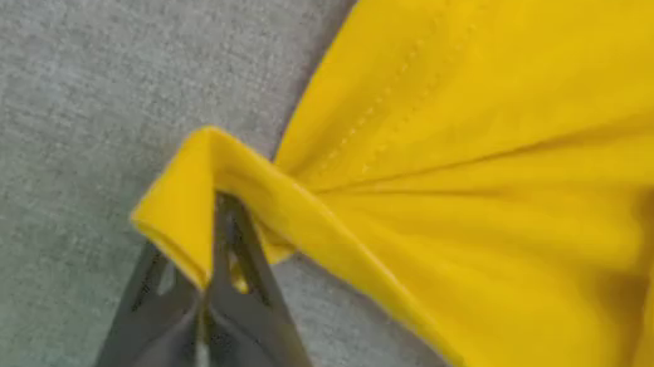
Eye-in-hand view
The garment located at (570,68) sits 13.1 centimeters from the camera.
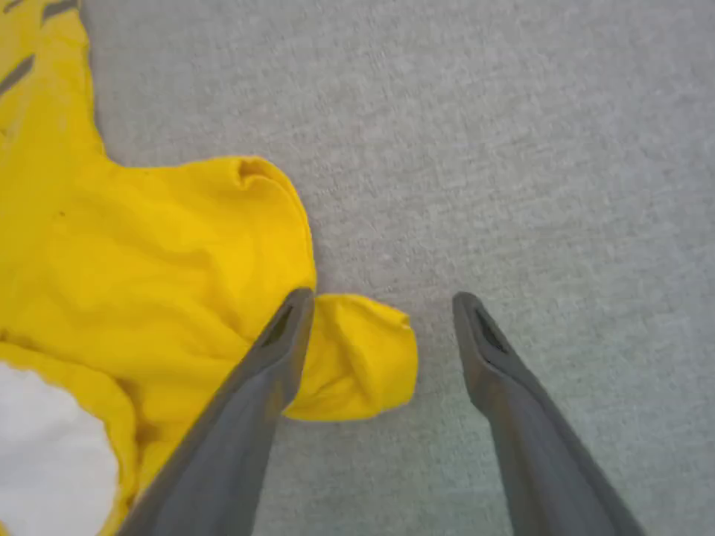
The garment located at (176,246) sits 13.3 centimeters from the camera.
